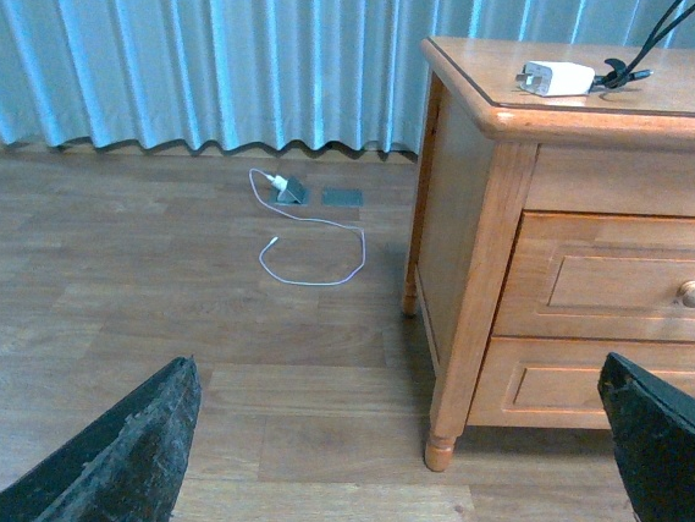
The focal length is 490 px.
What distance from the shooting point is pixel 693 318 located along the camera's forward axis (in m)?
0.514

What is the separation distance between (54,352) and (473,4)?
4.778 ft

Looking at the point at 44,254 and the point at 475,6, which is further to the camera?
the point at 475,6

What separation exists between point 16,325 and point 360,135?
47.74 inches

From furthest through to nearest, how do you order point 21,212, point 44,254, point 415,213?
point 21,212 > point 44,254 > point 415,213

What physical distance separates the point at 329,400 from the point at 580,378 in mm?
390

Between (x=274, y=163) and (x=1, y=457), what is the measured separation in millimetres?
1200

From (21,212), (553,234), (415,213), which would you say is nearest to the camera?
(553,234)

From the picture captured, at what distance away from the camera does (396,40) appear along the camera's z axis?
61.91 inches

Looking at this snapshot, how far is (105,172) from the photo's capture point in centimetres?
155.1

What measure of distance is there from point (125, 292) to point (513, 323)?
0.816 m

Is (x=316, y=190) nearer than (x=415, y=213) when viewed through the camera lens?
No

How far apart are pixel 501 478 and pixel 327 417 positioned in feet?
0.885

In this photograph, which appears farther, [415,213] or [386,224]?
[386,224]

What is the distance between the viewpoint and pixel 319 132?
1.707m

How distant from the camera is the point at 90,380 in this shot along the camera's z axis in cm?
80.7

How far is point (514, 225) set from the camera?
0.452m

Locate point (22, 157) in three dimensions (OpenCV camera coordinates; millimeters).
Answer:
(-1100, -351, 1641)

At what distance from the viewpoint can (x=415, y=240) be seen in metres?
0.897

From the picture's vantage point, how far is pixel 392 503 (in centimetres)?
63.9

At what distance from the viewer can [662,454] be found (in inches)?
3.14

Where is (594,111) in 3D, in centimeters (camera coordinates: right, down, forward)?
(19.9, -12.0, 39.6)

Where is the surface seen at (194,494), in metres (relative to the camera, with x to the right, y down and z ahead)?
(-0.205, 0.312, 0.636)
